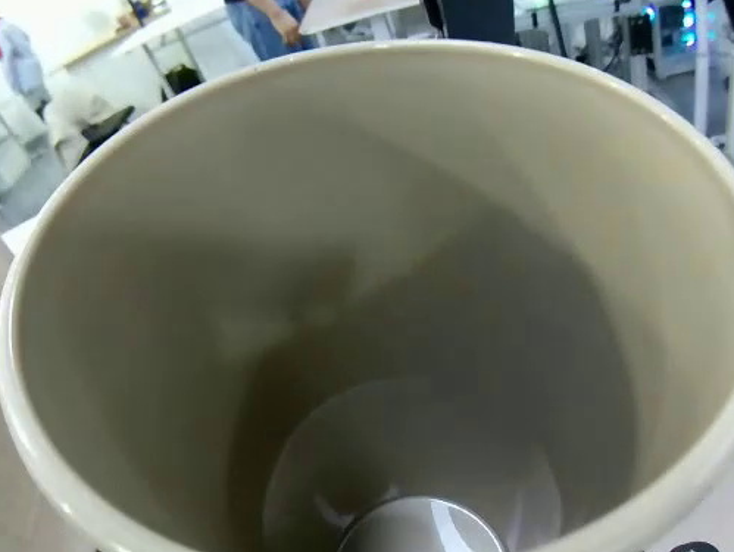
Which one is more in the foreground, the point at (611,36) or the point at (52,115)?
=> The point at (611,36)
Estimate the extra distance from the camera to the point at (677,53) compared with the point at (365,181).
=> Approx. 2.21 m
What is the Euclidean distance between the point at (671,496) and the point at (677,53)?
=> Approx. 3.05 m
